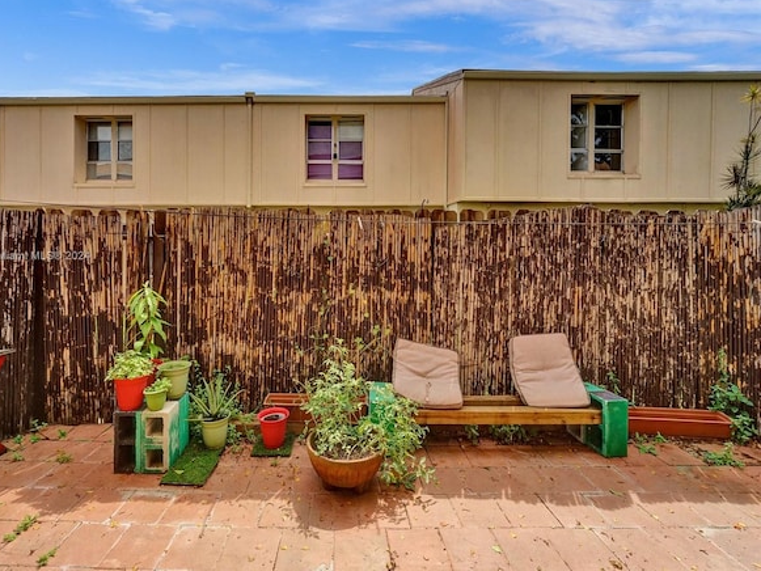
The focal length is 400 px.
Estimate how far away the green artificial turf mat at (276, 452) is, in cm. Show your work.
Edge pixels: (253, 446), (293, 445)
Real span ≈ 32.5 cm
Span in the image = √((293 - 253)² + (446 - 445)²) = 40 px
Depth = focal length × real span / span in the image = 400 × 32.5 / 40 = 325.0 cm
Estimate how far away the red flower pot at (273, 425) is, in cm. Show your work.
Edge pixels: (274, 406), (274, 449)
Real span ≈ 34.8 cm
Span in the image = 449 - 406 = 43 px
Depth = focal length × real span / span in the image = 400 × 34.8 / 43 = 323.7 cm
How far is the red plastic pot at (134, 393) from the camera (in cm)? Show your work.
Edge pixels: (113, 383), (148, 383)
Real span ≈ 26.2 cm
Span in the image = 148 - 113 = 35 px
Depth = focal length × real span / span in the image = 400 × 26.2 / 35 = 299.4 cm
